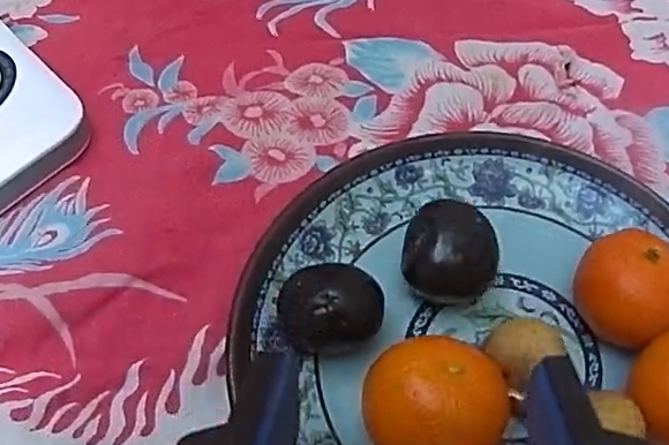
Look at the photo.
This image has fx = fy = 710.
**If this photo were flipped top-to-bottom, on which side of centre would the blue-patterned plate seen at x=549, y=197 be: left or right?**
right

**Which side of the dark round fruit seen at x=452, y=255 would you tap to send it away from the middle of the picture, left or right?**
left

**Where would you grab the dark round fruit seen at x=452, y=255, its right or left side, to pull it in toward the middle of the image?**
left

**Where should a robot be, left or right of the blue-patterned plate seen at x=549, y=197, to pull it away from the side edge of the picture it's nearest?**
left

